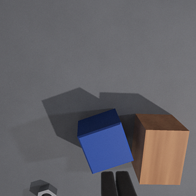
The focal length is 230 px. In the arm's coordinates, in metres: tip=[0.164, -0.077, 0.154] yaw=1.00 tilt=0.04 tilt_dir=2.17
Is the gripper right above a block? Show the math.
Block: pixel (103, 141)
Where the gripper would land: (98, 104)
Gap right in the image ~ 0.001 m
Gap up in the image ~ -0.017 m
Image right, in the arm's axes = (cos(yaw), sin(yaw)) = (cos(1.00), sin(1.00)) = (0.540, 0.841)
Image up, in the arm's axes = (-sin(yaw), cos(yaw)) = (-0.841, 0.540)
Move = gap right * image right + gap up * image up = 0.001 * (0.540, 0.841) + (-0.017) * (-0.841, 0.540) = (0.015, -0.008) m
New position = tip + move = (0.164, -0.077) + (0.015, -0.008) = (0.179, -0.085) m
Length of the move = sqrt(0.015**2 + (-0.008)**2) = 0.017 m
Lined up (within 0.02 m)? 0.017 < 0.02, so yes
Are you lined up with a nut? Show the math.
Nut: pixel (47, 190)
Where the gripper would land: (98, 104)
Gap right in the image ~ -0.046 m
Gap up in the image ~ -0.074 m
Image right, in the arm's axes = (cos(yaw), sin(yaw)) = (cos(1.00), sin(1.00)) = (0.540, 0.841)
Image up, in the arm's axes = (-sin(yaw), cos(yaw)) = (-0.841, 0.540)
Move = gap right * image right + gap up * image up = -0.046 * (0.540, 0.841) + (-0.074) * (-0.841, 0.540) = (0.037, -0.079) m
New position = tip + move = (0.164, -0.077) + (0.037, -0.079) = (0.201, -0.156) m
Length of the move = sqrt(0.037**2 + (-0.079)**2) = 0.087 m
Lined up (within 0.02 m)? 0.087 >= 0.02, so no
